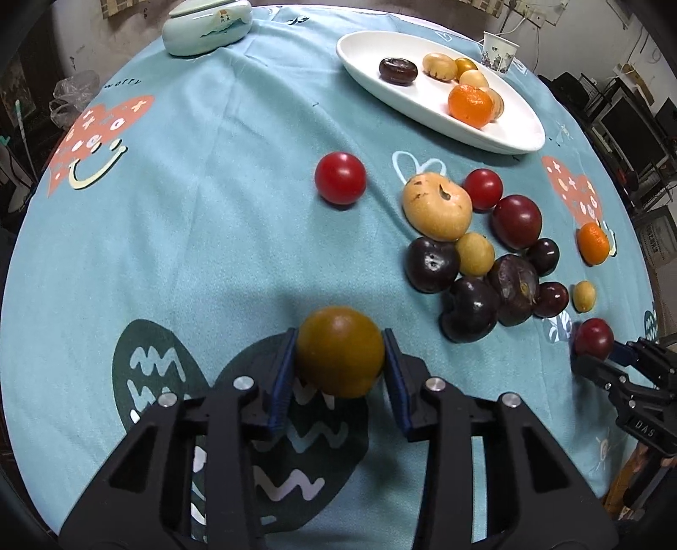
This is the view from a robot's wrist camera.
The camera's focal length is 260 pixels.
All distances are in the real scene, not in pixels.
measured distance the spot at pixel (532, 186) to the spot at pixel (303, 120): 0.22 meters
measured distance the spot at pixel (513, 226) to the spot at pixel (461, 267): 0.05 meters
measured distance the spot at pixel (269, 157) to the spot at pixel (352, 490): 0.21 meters
